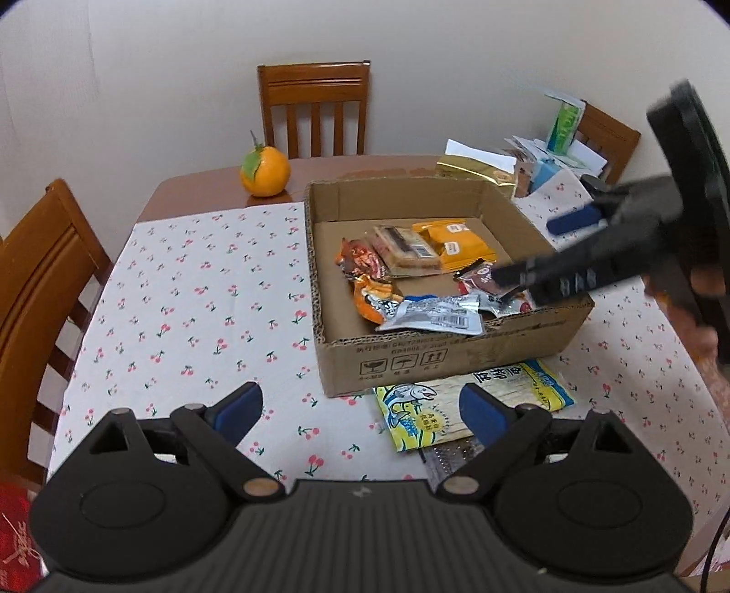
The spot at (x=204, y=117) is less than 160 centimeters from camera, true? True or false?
true
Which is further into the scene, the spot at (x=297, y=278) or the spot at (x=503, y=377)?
the spot at (x=297, y=278)
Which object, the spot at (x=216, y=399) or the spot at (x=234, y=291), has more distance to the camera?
the spot at (x=234, y=291)
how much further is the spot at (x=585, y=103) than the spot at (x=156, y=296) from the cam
74.9 centimeters
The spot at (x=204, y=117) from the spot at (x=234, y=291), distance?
105.6 centimeters
